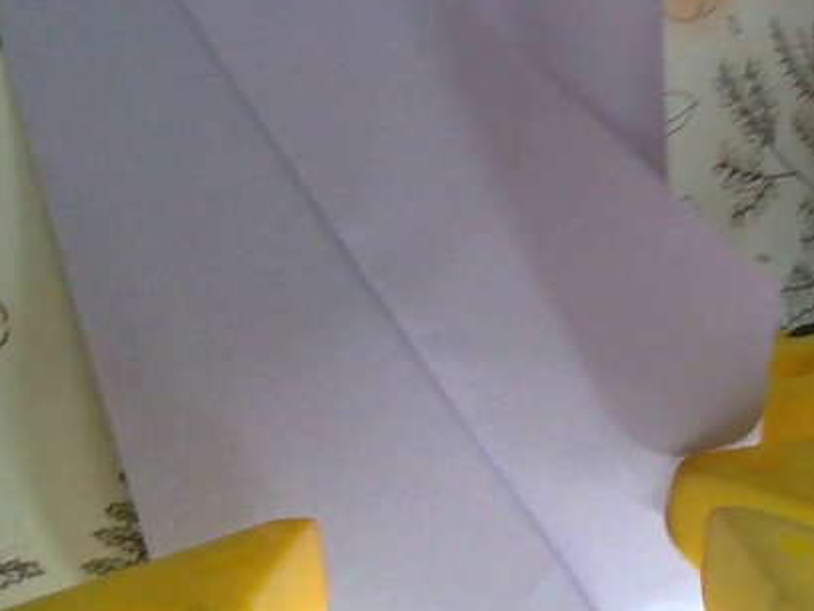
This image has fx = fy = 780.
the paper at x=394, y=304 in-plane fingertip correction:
1.7 cm left and 1.8 cm up
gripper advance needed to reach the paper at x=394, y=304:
3.0 cm
